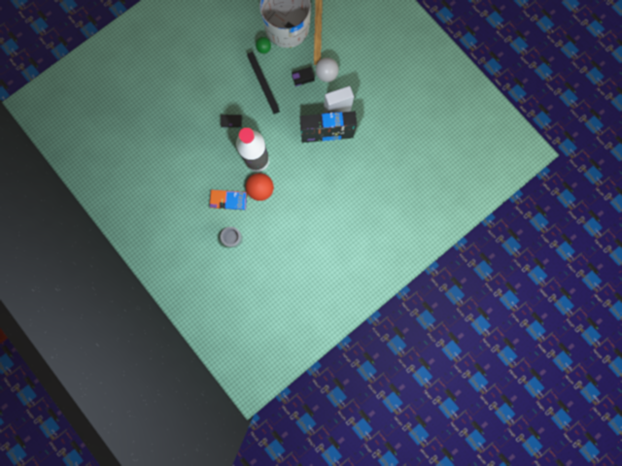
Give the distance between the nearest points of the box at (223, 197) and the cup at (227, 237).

0.048 m

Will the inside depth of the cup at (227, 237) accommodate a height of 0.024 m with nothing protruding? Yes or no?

Yes

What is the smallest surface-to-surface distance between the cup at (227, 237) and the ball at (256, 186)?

0.080 m

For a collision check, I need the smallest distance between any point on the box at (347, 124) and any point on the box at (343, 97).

0.019 m

